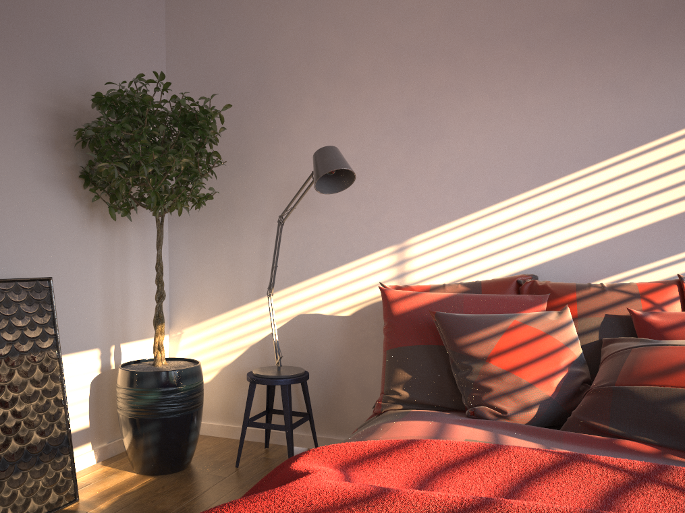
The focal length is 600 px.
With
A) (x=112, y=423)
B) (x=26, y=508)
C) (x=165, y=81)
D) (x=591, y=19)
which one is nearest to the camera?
(x=26, y=508)

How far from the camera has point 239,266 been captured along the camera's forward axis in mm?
3574

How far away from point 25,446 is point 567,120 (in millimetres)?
2855

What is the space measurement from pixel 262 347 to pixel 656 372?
7.19 ft

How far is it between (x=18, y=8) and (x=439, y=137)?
2.07m

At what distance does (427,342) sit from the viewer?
2.47 m

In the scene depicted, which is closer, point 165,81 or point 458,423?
point 458,423

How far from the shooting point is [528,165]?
2994 mm

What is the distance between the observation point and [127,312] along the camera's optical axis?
340 centimetres

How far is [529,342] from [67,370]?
2231 mm

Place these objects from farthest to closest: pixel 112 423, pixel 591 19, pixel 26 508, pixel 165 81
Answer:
pixel 165 81, pixel 112 423, pixel 591 19, pixel 26 508

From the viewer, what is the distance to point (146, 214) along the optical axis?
11.7 feet

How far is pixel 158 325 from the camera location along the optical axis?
3081mm

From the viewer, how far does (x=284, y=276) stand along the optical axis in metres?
3.47

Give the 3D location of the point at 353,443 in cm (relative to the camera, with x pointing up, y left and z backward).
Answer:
(-52, -3, -162)

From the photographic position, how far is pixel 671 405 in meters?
1.81

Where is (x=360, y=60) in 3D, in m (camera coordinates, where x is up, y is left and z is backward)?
(1.06, -0.10, -3.31)

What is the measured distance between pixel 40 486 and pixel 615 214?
2859 millimetres

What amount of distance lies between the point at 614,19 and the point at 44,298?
291 centimetres

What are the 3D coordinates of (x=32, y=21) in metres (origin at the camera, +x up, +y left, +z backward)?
(1.09, 1.44, -2.84)

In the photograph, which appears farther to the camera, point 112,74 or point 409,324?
point 112,74

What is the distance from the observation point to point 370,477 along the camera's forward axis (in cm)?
143

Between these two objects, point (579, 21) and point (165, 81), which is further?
point (165, 81)
